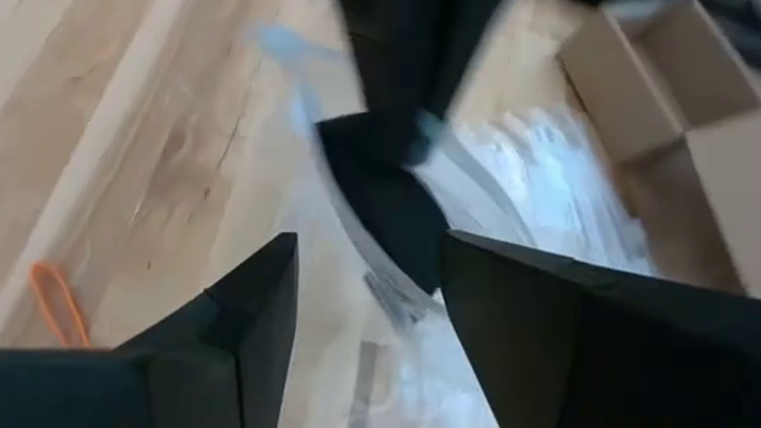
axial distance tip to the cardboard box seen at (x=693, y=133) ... 7.8 inches
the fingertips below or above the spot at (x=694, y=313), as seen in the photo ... above
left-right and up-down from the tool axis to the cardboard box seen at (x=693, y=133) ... 9.0 inches to the right / 1.2 inches down
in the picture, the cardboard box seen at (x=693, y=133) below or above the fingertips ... above
